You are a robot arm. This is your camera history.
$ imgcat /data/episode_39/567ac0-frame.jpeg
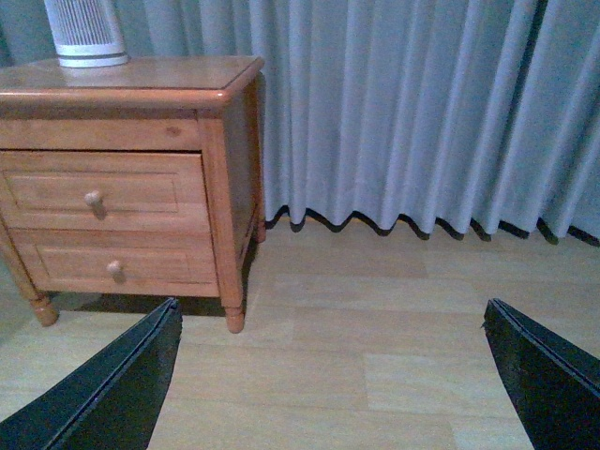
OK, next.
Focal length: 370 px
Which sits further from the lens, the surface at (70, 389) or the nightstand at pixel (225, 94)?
nightstand at pixel (225, 94)
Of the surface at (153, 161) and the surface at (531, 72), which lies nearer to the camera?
surface at (153, 161)
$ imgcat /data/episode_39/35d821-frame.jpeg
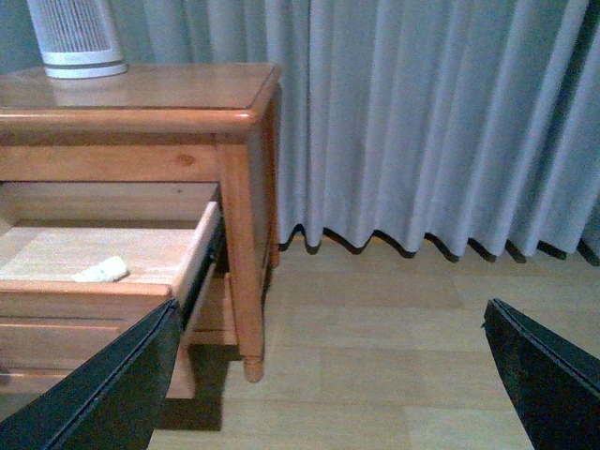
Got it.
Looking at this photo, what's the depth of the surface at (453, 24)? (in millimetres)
750
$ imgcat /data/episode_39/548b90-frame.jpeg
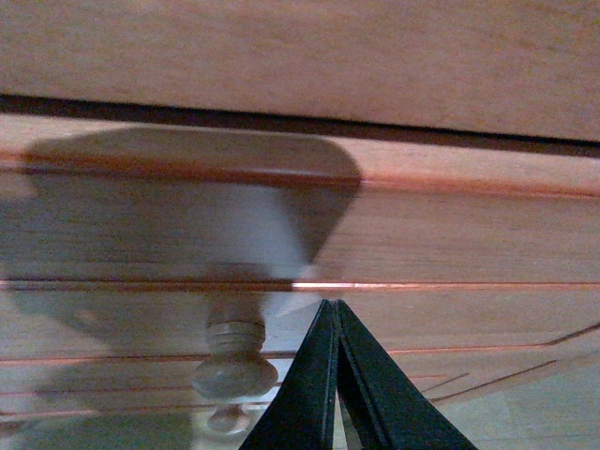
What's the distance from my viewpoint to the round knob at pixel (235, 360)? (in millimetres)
107
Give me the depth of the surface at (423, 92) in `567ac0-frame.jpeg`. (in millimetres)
889
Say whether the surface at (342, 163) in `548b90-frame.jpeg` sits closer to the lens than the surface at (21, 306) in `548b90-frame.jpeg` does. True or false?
True
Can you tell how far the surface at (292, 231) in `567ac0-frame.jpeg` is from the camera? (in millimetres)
1171
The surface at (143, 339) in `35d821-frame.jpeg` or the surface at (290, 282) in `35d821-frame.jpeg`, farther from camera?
surface at (290, 282) in `35d821-frame.jpeg`
